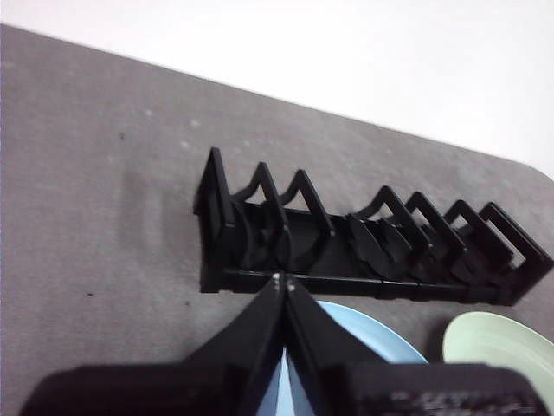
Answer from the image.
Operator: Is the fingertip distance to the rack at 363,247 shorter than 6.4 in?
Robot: No.
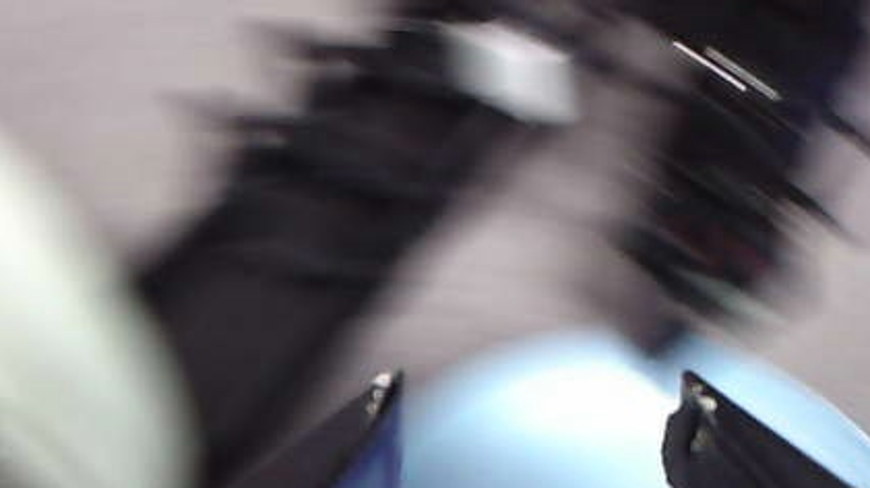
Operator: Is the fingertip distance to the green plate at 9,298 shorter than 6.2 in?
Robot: No.
